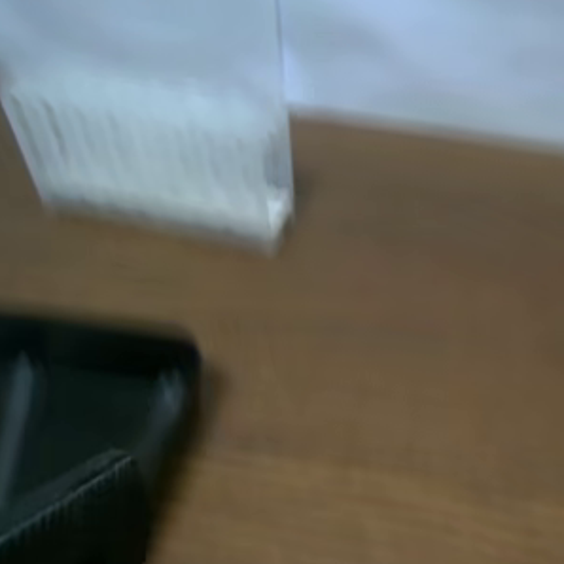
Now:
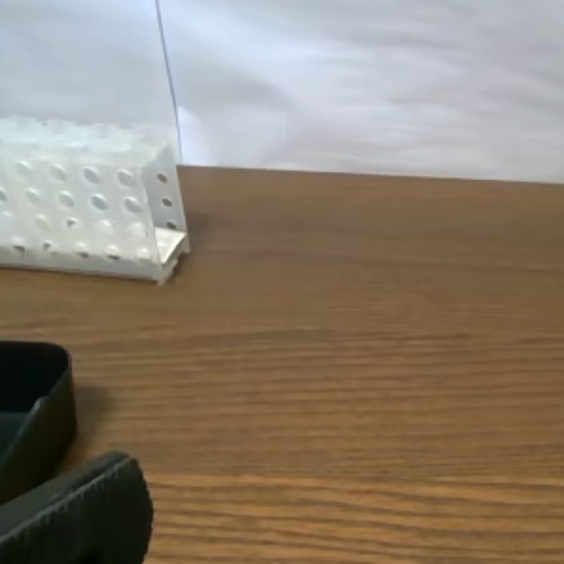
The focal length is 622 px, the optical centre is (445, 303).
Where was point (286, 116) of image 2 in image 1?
[392, 72]
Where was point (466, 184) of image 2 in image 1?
out of view
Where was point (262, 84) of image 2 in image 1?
[371, 37]
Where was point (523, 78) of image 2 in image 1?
out of view
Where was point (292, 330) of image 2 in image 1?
[394, 315]
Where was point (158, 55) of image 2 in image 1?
[269, 0]
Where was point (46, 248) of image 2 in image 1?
[163, 211]
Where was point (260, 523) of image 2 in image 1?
[367, 521]
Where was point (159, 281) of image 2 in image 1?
[268, 252]
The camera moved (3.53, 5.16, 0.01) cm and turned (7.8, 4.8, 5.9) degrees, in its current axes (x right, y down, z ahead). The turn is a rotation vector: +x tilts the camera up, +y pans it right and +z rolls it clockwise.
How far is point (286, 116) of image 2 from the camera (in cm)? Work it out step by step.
In image 1: (392, 72)
Lens distortion: small
Corrected for the turn = (392, 72) rotated by (-7.8, -4.8, -5.9) degrees = (323, 171)
Disparity in y = 171 − 116 = 55 px
Pixels from centre = 171 − 303 = -132 px
Depth = (focal length × move down − pixels from centre × move ahead) / disparity = (622 × 5.16 − (-132) × 0.01) / 55 = (3209.52 − (-1.32)) / 55 = 3210.84 / 55 = 58.4 cm
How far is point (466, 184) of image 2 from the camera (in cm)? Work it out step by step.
In image 1: out of view, so can't triangulate
Depth by eye ≈ 61.9 cm
